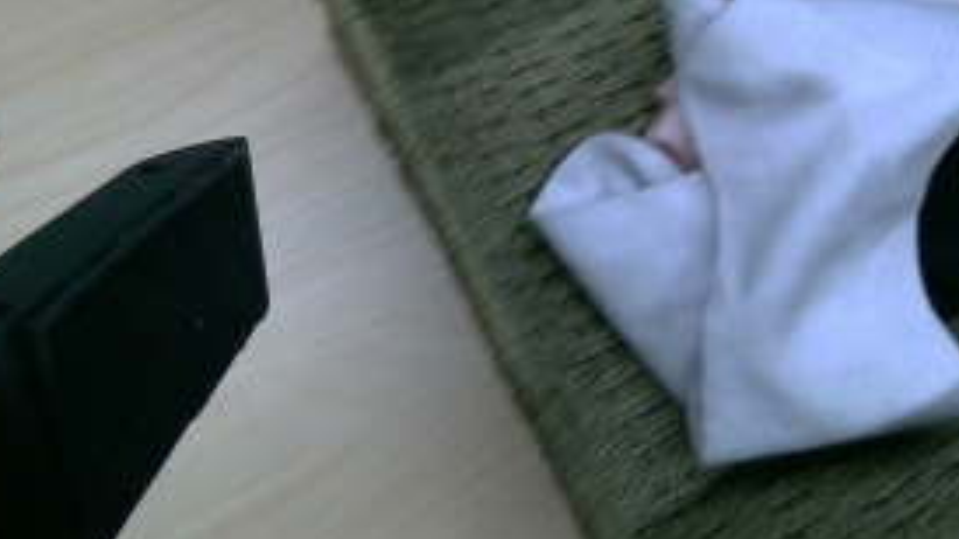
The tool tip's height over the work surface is 15.2 centimetres.
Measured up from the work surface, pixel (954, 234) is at 2.0 centimetres.
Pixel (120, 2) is 0.0 centimetres above the work surface.
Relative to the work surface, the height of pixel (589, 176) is 1.9 centimetres.
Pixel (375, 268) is 0.0 centimetres above the work surface.
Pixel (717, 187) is 4.1 centimetres above the work surface.
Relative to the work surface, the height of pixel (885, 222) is 4.5 centimetres.
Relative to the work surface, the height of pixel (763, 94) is 5.9 centimetres.
